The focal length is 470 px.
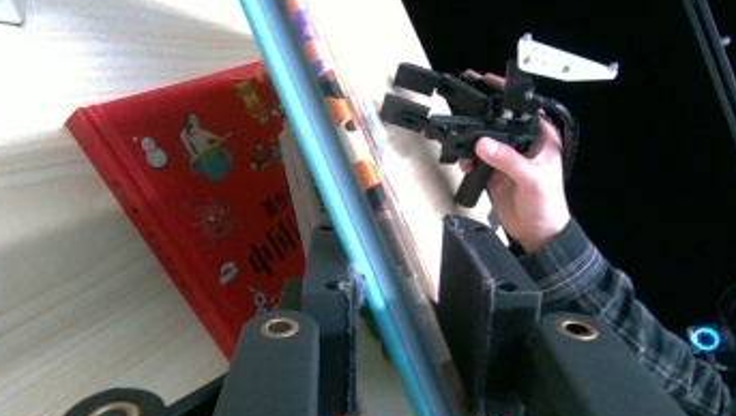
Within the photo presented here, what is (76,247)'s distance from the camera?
165mm

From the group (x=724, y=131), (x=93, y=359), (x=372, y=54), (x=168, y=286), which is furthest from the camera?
(x=724, y=131)

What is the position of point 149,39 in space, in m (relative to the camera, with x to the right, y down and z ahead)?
(-0.107, -0.082, 0.227)

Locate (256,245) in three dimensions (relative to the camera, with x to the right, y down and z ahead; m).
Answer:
(-0.054, 0.018, 0.224)

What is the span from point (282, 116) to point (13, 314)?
171 mm

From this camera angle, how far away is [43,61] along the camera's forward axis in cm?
17.9

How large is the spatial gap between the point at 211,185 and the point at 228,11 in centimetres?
13.4

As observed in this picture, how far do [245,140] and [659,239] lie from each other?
120.4 centimetres

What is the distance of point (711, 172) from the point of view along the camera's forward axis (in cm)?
106.8

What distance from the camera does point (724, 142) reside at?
104.3 centimetres

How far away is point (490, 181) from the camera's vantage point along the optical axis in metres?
0.45

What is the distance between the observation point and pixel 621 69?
1101mm

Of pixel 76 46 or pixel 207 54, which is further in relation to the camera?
pixel 207 54

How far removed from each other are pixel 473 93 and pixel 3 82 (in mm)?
356

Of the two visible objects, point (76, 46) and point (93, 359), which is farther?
point (76, 46)

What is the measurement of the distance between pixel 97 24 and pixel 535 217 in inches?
14.07

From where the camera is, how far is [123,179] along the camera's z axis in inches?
7.08

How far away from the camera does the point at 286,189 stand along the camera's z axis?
25.7 centimetres

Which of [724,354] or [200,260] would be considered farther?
[724,354]

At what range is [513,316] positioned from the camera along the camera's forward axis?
0.07 meters

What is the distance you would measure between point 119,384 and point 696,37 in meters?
1.25

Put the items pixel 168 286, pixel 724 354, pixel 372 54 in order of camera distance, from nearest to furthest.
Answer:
pixel 168 286 → pixel 372 54 → pixel 724 354

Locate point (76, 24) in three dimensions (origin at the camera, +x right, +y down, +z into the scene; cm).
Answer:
(-12.4, -7.8, 19.6)
